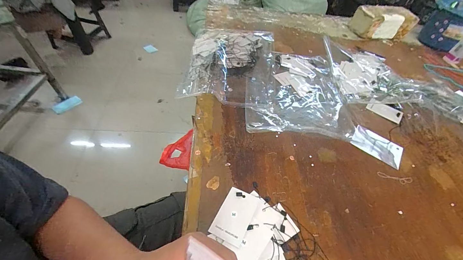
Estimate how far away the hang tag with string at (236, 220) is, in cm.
31.9
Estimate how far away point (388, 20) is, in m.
0.713
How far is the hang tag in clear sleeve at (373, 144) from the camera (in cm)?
45.0
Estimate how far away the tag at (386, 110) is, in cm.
51.9
